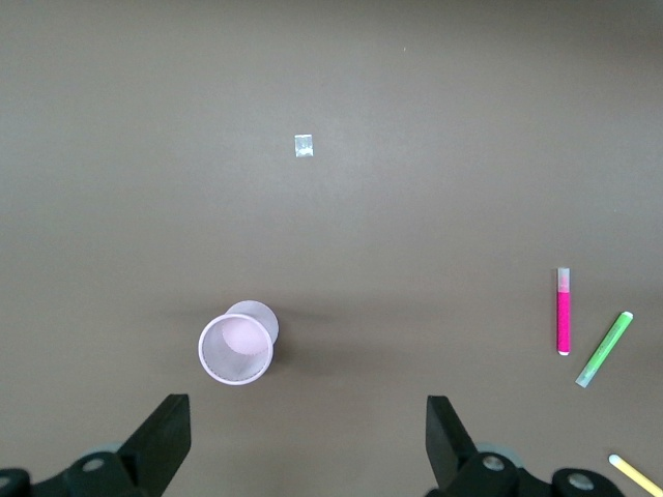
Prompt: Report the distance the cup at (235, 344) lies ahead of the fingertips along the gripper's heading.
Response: The cup at (235, 344) is 41.4 cm ahead.

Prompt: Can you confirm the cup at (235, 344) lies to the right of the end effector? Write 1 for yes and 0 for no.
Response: 0

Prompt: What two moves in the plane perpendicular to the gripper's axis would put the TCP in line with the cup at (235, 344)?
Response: Go 13.5 cm left and 10.8 cm down.

